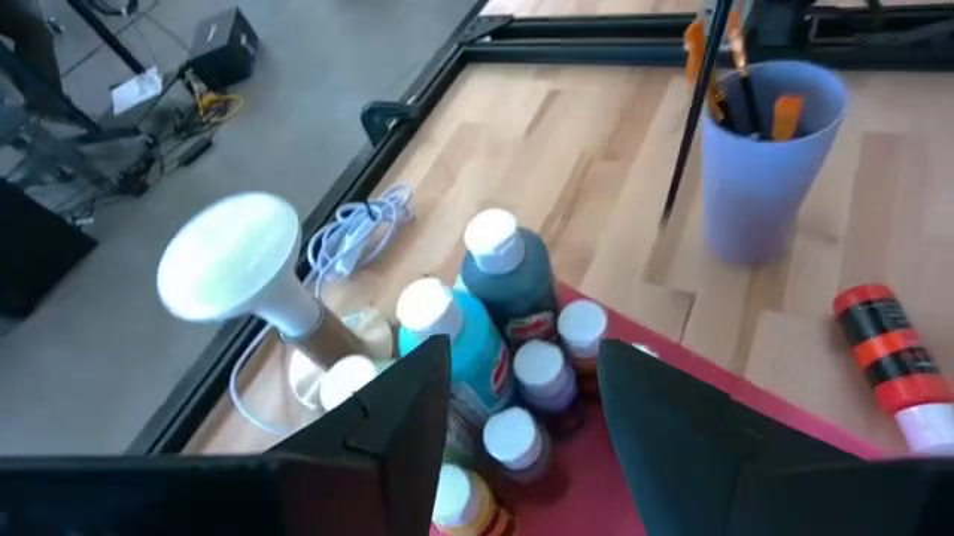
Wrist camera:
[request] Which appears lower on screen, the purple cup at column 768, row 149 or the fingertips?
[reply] The fingertips are lower in the shot.
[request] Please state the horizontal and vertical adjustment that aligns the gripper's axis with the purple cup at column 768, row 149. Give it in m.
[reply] The in-plane displacement from the gripper axis to the purple cup at column 768, row 149 amounts to 0.157 m right and 0.027 m up.
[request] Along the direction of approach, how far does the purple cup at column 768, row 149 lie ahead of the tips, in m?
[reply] Measured along the approach axis, the fingertips are short of the purple cup at column 768, row 149 by 0.192 m.
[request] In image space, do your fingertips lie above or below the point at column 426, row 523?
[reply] The fingertips appear above the point at column 426, row 523 in the photo.
